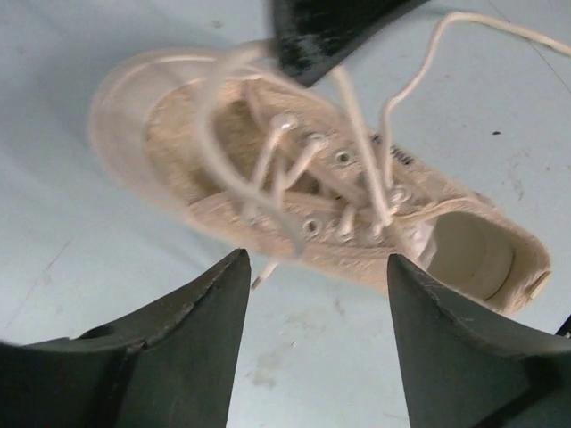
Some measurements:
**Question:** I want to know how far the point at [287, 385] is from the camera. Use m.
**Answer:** 0.261 meters

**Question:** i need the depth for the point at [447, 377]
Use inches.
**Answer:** 3.3 inches

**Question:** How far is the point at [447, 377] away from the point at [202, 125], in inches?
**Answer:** 6.0 inches

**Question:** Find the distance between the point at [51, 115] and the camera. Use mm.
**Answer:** 226 millimeters

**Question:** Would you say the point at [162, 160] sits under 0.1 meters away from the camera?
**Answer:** no

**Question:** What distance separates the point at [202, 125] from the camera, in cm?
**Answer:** 18.8 centimeters

